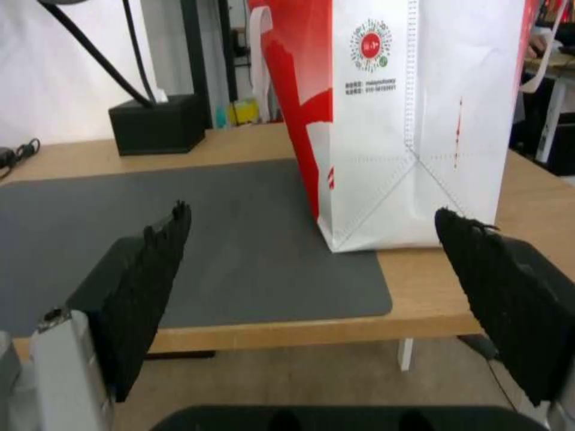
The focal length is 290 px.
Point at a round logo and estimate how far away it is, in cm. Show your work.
Location: (371, 44)
Edges: (350, 45), (390, 45)
Size in pixels = 390 - 350 = 40 px
Physical size ≈ 4.4 cm
Distance from the camera = focal length · physical size / size in pixels = 290 · 4.4 / 40 = 31.9 cm
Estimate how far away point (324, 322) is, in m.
0.341
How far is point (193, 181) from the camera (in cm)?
62.0
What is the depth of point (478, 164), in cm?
35.2
